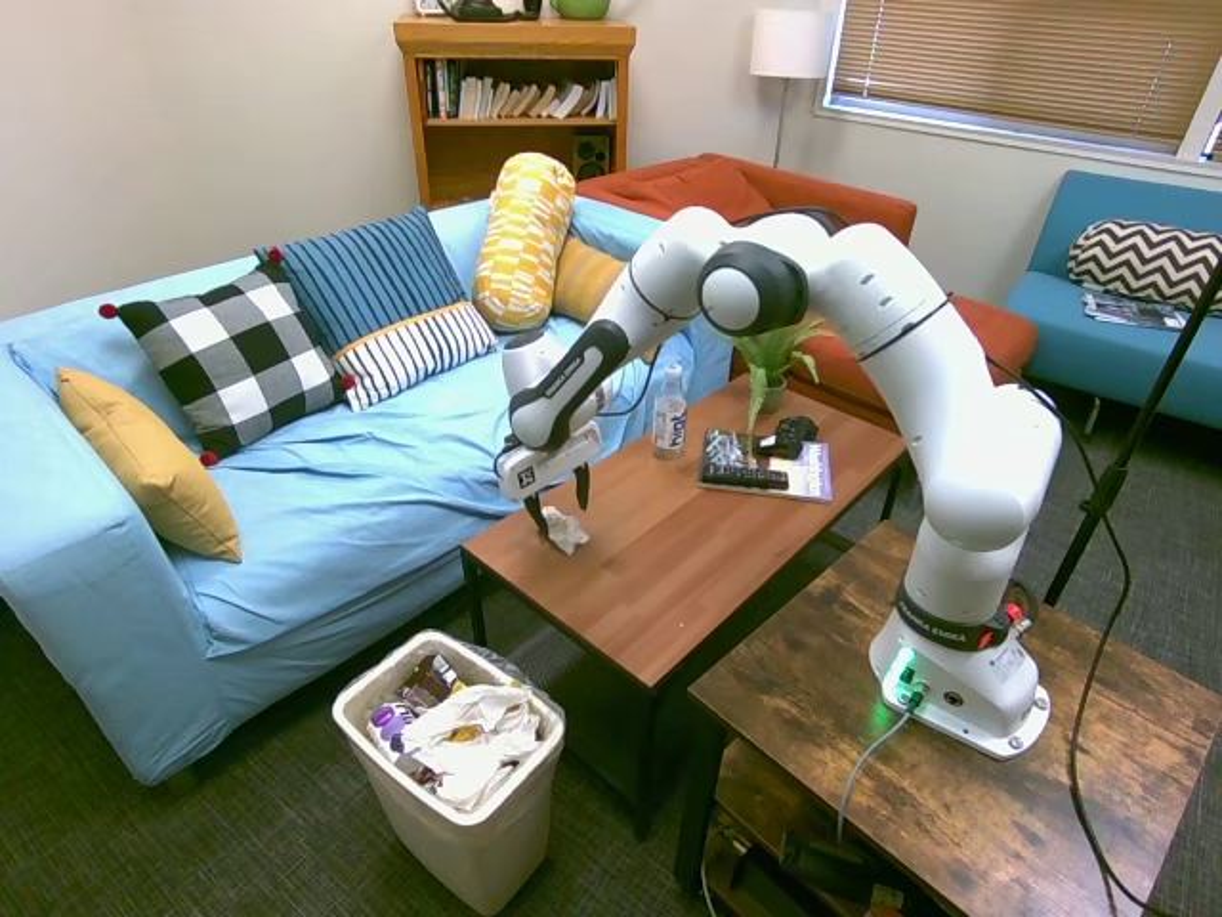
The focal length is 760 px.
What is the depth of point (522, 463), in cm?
122.3
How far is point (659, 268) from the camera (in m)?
0.911
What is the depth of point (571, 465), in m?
1.295
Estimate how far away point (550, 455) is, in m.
1.262
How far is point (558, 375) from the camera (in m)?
1.017
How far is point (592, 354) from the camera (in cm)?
98.1
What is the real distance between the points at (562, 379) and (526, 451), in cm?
24.3
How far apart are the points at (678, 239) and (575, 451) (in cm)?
49.2
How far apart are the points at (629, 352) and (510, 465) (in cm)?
33.3
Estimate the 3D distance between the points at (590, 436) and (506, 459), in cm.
16.2
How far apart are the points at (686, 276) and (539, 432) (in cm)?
31.1
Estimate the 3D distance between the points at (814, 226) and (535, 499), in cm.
64.2
